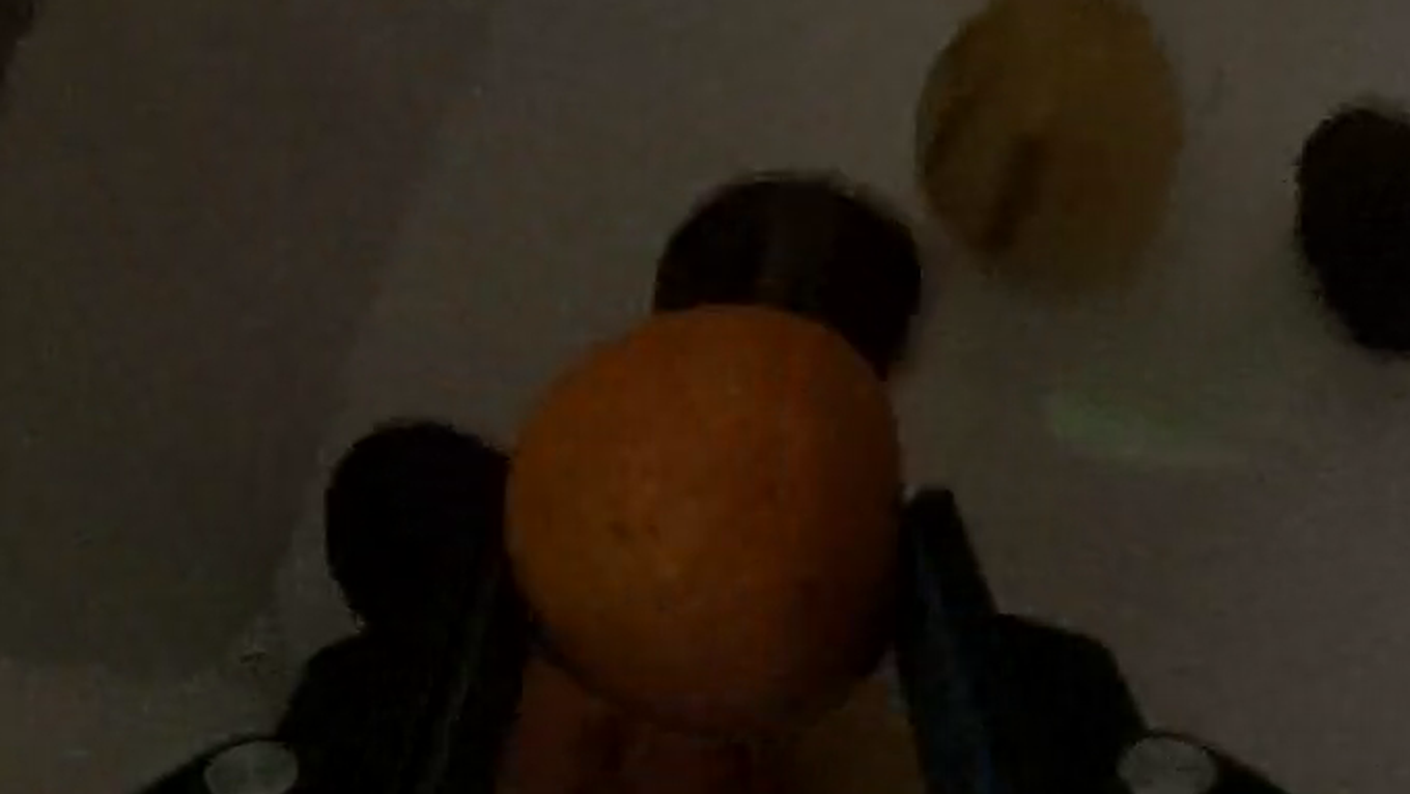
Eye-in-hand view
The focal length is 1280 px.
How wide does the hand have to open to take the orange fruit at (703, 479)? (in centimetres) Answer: ~3.3 cm
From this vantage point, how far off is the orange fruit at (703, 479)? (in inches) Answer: ~4.0 in
